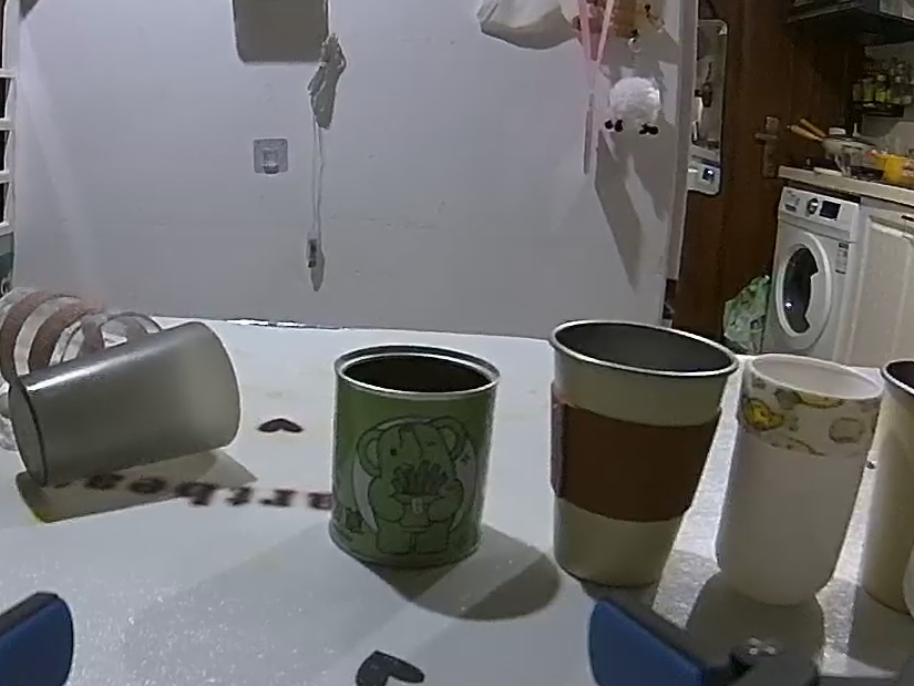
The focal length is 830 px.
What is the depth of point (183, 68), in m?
1.24
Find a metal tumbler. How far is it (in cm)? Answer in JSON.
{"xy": [909, 482], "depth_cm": 28.9}
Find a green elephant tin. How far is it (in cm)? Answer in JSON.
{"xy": [416, 471], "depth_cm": 34.1}
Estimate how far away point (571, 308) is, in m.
1.29
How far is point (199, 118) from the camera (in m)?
1.27
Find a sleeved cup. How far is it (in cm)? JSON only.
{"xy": [637, 466], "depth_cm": 31.3}
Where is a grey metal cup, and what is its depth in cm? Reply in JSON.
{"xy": [127, 412], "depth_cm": 41.1}
